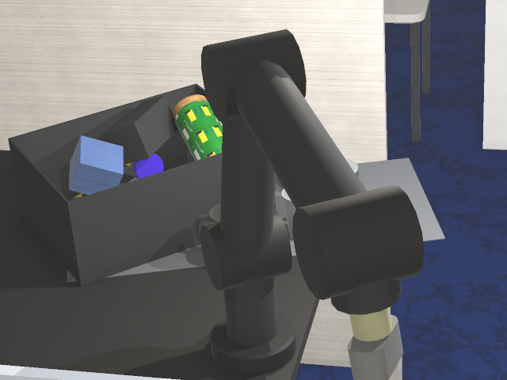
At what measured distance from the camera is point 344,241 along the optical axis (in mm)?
1372

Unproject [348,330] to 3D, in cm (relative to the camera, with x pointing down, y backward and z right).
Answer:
(35.4, -323.9, 24.0)

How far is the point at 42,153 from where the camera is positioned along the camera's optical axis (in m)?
2.47

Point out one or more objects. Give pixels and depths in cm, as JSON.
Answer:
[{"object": "block", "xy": [145, 129], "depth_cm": 238.8}, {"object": "jar", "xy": [199, 127], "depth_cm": 242.3}]

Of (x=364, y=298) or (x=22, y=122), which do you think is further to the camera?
(x=22, y=122)

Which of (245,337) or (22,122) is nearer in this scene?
(245,337)

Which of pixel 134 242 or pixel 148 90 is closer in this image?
pixel 134 242

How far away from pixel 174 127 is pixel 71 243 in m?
0.36

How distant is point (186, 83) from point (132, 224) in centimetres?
77.9

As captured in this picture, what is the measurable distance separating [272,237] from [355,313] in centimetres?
53.4

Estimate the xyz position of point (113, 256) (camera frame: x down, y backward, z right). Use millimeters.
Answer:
(119, -2285, -248)

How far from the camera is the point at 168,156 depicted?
2.62 meters

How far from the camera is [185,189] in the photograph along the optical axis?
2.30m

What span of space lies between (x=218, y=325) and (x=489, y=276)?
1.69m

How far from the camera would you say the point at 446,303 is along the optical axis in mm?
3512

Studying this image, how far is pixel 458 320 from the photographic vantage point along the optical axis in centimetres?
344.1

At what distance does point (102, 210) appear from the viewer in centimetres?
223.5

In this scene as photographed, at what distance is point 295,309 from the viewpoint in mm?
2169
